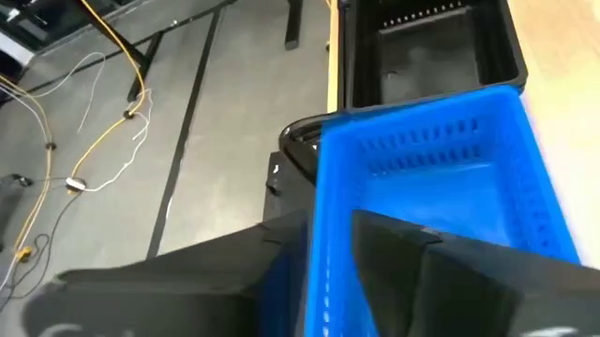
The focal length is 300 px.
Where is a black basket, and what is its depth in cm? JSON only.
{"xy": [429, 48], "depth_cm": 28.7}
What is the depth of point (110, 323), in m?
0.037
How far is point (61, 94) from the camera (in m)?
2.616
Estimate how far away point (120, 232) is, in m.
1.533
